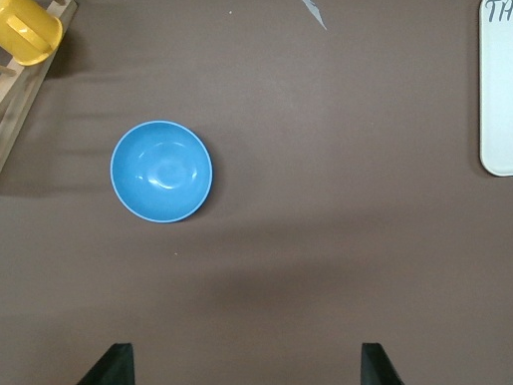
So the gripper opens to 8.9 centimetres. Is the blue bowl at [160, 162] narrow enough for it?
no

With the wrist camera held in place, toward which side should the blue bowl at [160, 162] be moved to centre it horizontally in the image?
right

